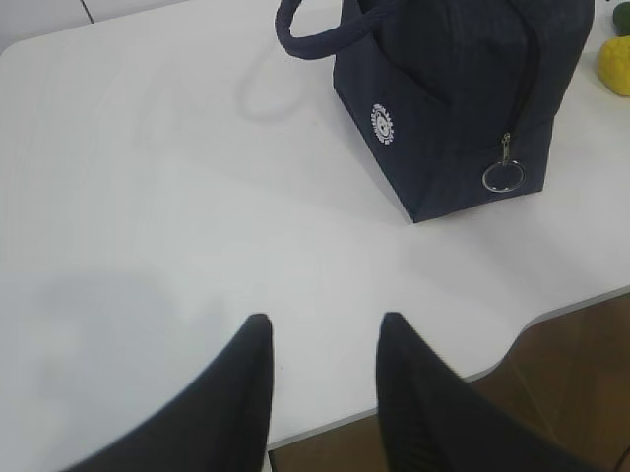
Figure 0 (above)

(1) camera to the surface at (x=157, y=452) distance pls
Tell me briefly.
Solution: Approximately 6.4 cm.
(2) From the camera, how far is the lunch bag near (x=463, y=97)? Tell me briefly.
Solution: Around 31.9 cm.
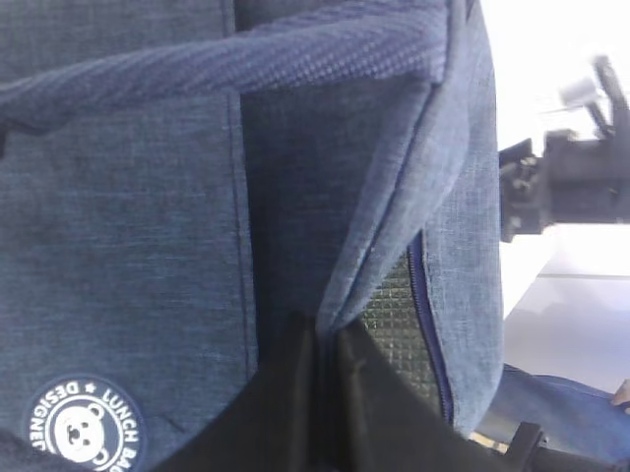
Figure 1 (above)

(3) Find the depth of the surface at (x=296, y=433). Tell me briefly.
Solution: It's 7.0 cm away.
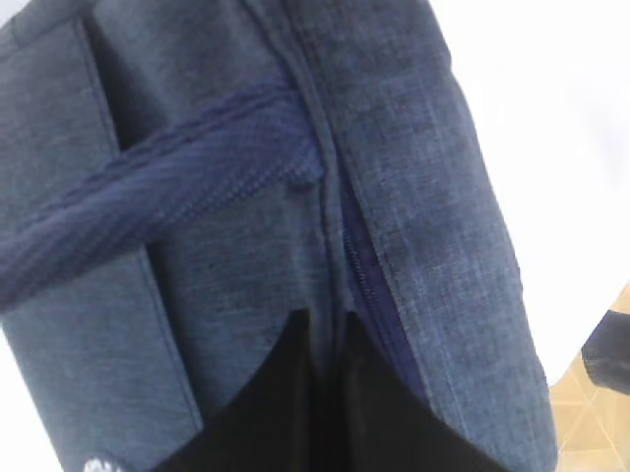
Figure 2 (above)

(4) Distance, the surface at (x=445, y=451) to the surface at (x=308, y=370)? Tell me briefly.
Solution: Best guess: 3.2 cm.
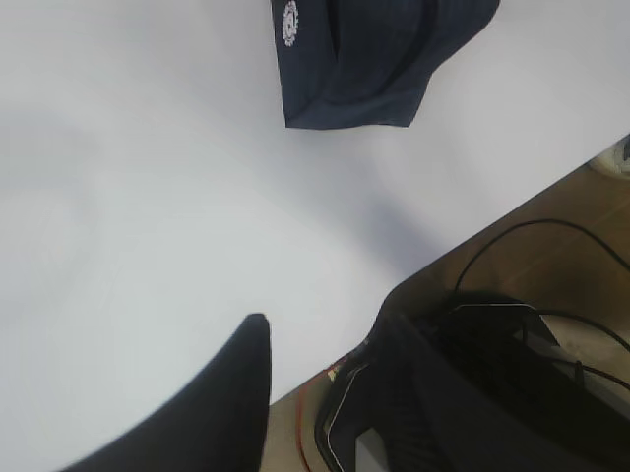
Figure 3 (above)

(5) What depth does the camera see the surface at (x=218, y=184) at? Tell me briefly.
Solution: Looks like 46.8 cm.
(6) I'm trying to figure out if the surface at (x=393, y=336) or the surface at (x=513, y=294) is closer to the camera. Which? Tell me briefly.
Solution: The surface at (x=393, y=336) is closer to the camera.
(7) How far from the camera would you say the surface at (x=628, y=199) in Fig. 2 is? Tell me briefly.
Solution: 48.2 cm from the camera.
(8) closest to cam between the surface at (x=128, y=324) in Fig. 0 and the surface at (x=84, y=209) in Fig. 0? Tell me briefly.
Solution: The surface at (x=128, y=324) in Fig. 0 sits closer.
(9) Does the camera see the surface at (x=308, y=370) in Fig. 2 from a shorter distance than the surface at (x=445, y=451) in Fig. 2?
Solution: no
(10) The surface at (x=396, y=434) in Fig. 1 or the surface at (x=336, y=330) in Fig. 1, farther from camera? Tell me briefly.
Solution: I'd go with the surface at (x=336, y=330) in Fig. 1.
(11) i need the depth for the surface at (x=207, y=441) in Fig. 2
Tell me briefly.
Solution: It's 6.8 cm away.
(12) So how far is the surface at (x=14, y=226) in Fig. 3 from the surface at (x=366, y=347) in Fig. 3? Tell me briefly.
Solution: 34.5 cm
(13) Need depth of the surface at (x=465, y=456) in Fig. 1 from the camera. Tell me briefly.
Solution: 6.3 cm, roughly.
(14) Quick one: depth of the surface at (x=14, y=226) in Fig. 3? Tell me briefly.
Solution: 45.4 cm from the camera.
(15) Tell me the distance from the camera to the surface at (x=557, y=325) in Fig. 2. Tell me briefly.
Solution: Close to 43.5 cm.
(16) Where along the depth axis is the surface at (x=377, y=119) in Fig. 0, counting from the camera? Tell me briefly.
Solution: Somewhere near 41.7 cm.
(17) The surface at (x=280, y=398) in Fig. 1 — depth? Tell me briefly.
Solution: 7.9 cm or so.
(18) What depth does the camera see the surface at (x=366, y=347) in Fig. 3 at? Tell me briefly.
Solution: It's 44.5 cm away.
